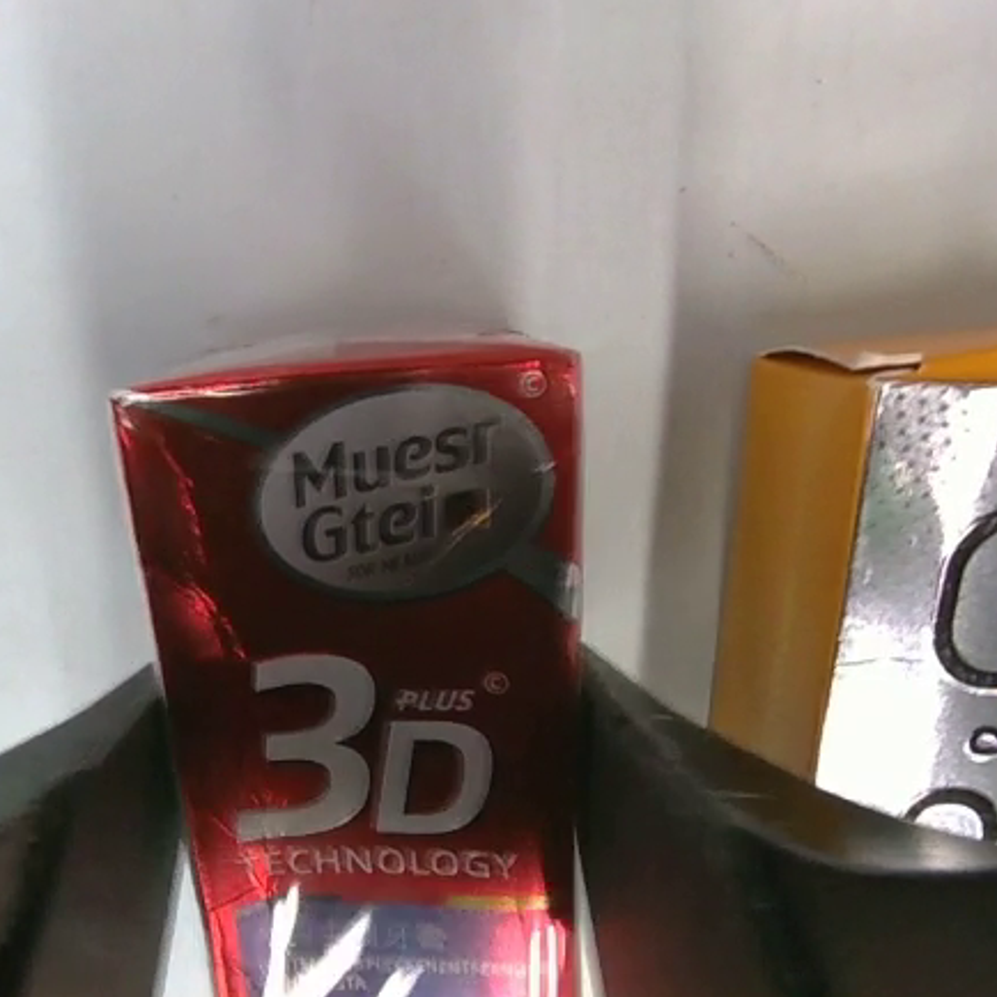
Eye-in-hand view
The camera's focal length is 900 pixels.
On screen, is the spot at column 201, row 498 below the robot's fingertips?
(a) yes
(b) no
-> b
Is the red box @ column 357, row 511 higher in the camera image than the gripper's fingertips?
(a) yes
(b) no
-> a
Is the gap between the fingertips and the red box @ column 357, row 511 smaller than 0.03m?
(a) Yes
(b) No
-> b
